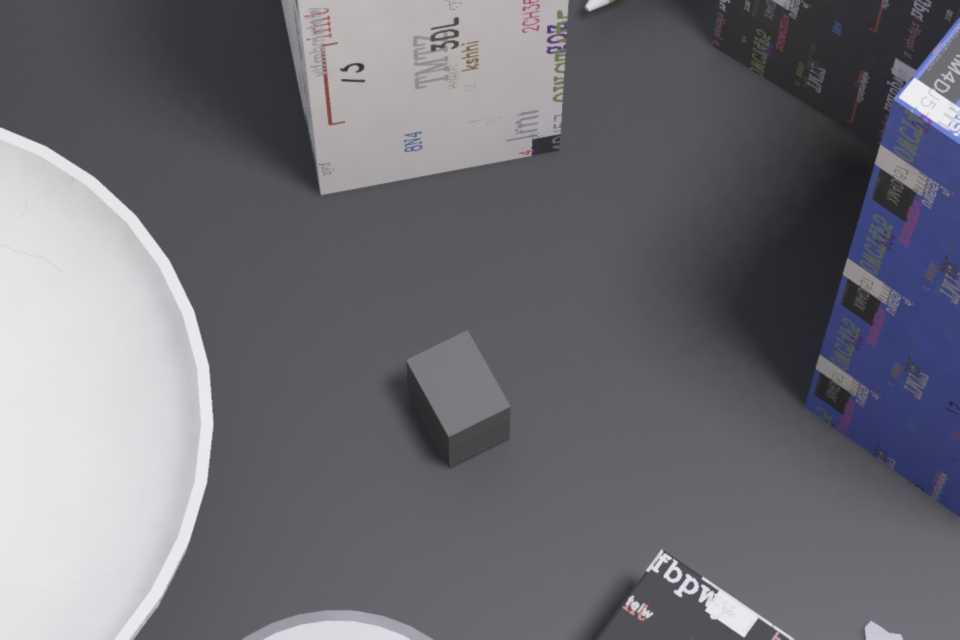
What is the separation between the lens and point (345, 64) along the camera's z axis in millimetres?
794

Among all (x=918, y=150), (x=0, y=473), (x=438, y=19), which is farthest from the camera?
(x=0, y=473)

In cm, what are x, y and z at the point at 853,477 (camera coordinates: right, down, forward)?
(10.2, 4.3, 83.5)

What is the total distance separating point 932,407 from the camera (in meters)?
0.783

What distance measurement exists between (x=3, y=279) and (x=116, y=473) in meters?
0.065

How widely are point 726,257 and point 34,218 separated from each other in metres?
0.193

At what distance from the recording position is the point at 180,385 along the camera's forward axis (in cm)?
80.9

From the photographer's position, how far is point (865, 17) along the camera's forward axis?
32.02 inches

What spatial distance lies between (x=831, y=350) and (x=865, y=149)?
9.6 centimetres

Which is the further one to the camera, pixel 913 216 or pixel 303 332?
pixel 303 332

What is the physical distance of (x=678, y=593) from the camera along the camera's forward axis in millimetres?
787

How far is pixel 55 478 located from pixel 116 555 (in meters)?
0.034

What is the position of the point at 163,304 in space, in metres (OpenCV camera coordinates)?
(-0.084, -0.004, 0.811)

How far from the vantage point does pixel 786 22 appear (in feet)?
2.766

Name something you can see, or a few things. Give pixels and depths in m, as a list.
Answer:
- block [458,399]: 0.815 m

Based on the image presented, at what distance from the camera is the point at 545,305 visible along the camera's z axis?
33.62 inches

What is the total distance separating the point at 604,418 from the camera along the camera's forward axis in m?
0.842

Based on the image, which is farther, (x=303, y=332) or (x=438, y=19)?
(x=303, y=332)
